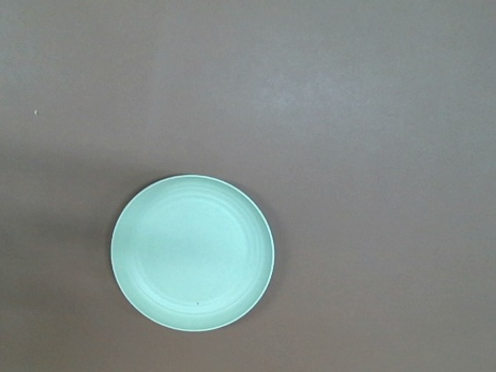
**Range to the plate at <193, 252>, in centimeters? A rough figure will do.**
Close to 58cm.

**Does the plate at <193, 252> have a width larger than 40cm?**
no

